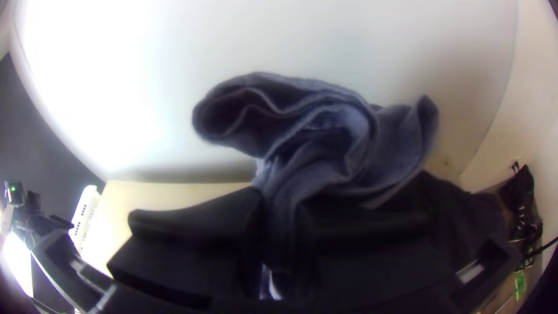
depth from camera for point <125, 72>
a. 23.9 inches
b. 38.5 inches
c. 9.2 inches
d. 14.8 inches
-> d. 14.8 inches
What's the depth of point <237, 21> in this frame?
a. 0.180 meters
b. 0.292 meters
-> b. 0.292 meters
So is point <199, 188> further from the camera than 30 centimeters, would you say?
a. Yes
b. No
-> a. Yes
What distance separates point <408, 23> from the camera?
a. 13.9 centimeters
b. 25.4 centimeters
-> b. 25.4 centimeters
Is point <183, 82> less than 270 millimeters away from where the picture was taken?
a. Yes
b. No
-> b. No
